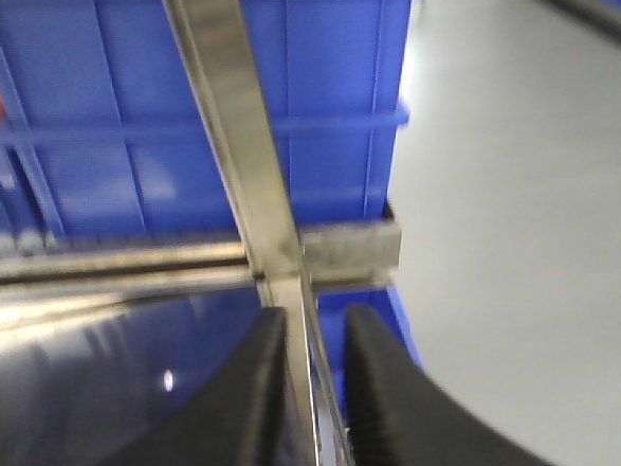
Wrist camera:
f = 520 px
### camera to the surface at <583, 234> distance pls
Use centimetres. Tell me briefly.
That's 184 centimeters.

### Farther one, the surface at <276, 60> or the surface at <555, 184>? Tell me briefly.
The surface at <555, 184>, by depth.

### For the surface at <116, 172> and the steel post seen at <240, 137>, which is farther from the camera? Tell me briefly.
The surface at <116, 172>, I'd say.

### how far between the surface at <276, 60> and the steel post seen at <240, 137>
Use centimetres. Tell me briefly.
Straight line: 11 centimeters.

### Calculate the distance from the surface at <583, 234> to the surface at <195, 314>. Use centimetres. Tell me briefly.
Around 163 centimeters, point to point.

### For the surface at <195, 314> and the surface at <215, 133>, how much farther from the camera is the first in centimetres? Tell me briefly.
About 9 centimeters.

